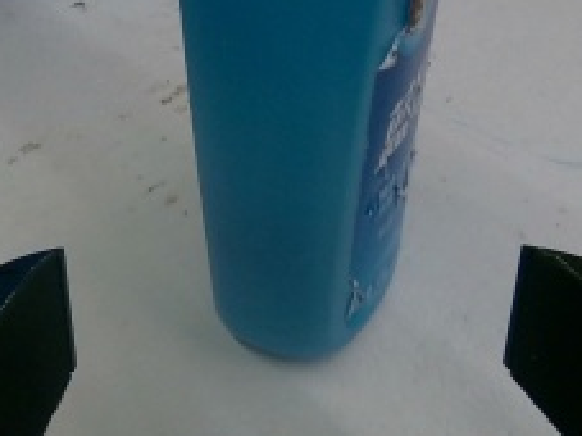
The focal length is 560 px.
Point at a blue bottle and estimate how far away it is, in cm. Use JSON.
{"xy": [308, 6], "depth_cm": 9.0}
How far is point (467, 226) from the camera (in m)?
0.196
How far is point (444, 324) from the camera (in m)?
0.169
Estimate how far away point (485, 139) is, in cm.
22.9
